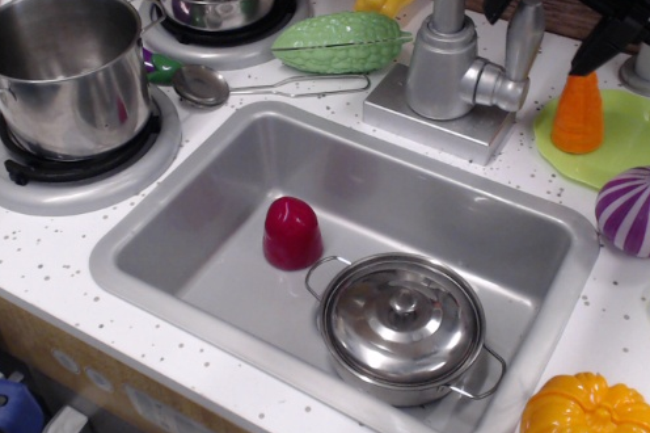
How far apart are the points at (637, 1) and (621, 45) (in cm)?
2.3
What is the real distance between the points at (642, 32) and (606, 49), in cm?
2.0
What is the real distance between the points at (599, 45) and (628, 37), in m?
0.017
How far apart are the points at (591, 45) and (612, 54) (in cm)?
1.4
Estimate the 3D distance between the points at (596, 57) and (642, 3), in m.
0.037
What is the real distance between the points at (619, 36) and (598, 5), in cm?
2.0
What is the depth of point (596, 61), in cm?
43.6
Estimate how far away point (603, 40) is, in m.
0.423
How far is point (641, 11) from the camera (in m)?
0.410
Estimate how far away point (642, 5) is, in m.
0.408
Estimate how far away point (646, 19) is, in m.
0.409
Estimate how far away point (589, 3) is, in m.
0.423
